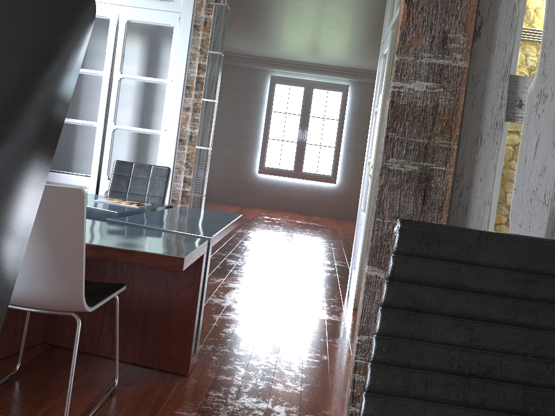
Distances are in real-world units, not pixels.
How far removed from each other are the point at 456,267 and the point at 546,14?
0.73 meters

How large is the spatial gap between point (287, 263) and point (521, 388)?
482cm

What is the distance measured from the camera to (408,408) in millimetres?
1016

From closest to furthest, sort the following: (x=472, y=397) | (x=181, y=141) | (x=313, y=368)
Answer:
(x=472, y=397) < (x=313, y=368) < (x=181, y=141)

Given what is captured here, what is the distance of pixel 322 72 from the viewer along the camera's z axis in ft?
35.6

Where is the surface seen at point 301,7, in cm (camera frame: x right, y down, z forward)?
(30, -253, 682)

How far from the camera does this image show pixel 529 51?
467 centimetres

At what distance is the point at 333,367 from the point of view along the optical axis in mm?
3091

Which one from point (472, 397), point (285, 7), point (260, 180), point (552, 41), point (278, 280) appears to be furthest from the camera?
point (260, 180)

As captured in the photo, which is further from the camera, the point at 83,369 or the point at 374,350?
the point at 83,369

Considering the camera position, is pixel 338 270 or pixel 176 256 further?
pixel 338 270

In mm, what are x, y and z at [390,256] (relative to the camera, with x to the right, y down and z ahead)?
(277, 118, 1363)

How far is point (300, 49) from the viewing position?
9563 millimetres

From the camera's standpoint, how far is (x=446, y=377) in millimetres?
1032

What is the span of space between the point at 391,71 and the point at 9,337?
88.4 inches

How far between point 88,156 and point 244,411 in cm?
334

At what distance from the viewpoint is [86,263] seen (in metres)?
2.82

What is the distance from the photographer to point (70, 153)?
5067 mm

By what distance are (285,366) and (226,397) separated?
1.74 ft

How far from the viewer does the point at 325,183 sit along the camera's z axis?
11111mm

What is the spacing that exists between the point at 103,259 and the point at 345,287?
124 inches

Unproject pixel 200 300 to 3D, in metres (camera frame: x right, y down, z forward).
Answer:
(-0.39, 0.46, 2.83)

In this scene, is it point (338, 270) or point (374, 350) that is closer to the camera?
point (374, 350)
